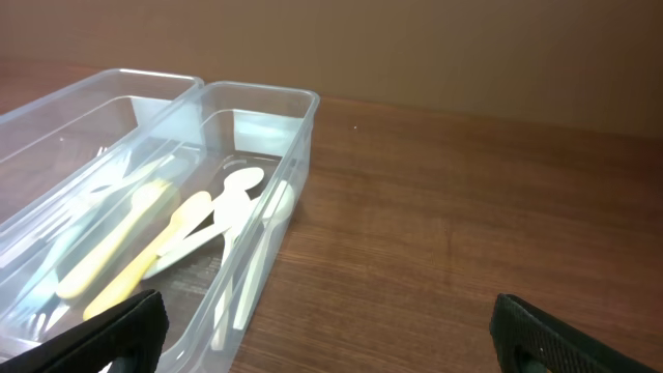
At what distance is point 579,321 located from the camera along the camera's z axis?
27.7 centimetres

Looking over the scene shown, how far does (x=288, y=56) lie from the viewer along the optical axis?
0.586m

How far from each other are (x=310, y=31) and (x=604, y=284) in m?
0.511

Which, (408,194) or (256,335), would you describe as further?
(408,194)

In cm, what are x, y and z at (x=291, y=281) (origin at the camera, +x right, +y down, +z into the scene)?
(-3.2, 8.4, 29.4)

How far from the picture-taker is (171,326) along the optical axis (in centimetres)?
25.4

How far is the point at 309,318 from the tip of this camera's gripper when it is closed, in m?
0.187

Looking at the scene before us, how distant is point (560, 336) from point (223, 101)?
15.41 inches

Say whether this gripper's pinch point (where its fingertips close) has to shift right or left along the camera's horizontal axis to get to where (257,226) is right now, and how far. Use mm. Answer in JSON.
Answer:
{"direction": "left", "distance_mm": 46}

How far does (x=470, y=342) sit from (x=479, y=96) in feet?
1.405

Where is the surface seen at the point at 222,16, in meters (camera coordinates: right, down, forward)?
(-0.180, -0.288, 0.567)

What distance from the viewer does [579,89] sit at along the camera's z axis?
1.708 ft

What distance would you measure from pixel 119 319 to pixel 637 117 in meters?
0.715

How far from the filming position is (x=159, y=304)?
92 millimetres

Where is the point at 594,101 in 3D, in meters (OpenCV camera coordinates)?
(0.420, -0.134, 0.525)

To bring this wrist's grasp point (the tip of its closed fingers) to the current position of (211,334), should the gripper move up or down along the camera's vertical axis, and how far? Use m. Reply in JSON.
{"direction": "down", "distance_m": 0.045}

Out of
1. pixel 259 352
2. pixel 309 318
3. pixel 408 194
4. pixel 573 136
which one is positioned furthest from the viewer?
pixel 573 136

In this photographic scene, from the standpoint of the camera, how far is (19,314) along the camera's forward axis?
25.4 centimetres

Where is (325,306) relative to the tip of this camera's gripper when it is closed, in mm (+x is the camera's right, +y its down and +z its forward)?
(-2, 65, 182)

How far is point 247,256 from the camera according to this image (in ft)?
0.695

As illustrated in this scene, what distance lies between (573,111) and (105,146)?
0.689 m

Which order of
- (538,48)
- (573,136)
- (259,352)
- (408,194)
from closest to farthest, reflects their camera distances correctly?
(259,352) → (408,194) → (538,48) → (573,136)

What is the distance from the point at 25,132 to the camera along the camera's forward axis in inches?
12.45

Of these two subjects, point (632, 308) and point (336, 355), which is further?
point (632, 308)

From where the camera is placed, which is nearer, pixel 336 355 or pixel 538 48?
pixel 336 355

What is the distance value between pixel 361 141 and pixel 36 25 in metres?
0.685

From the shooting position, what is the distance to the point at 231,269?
185 millimetres
